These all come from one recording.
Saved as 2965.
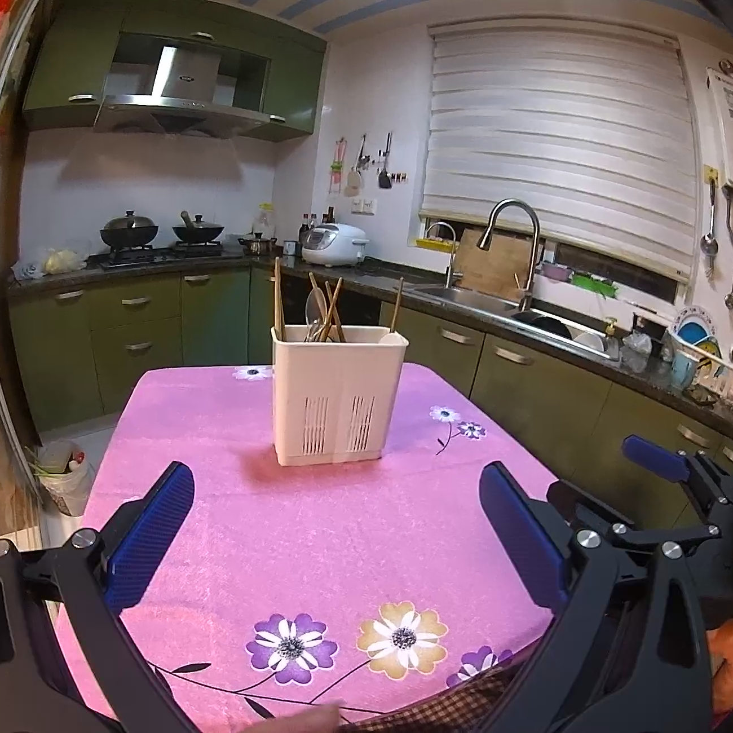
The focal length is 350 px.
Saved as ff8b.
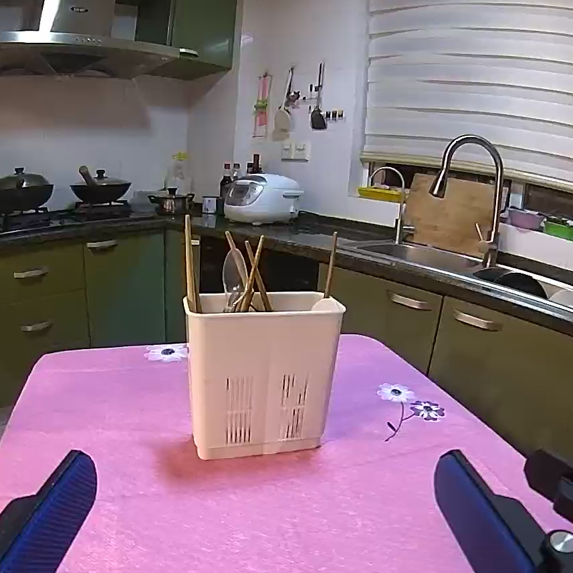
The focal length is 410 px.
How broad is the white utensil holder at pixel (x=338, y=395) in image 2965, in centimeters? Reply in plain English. 13.7 cm
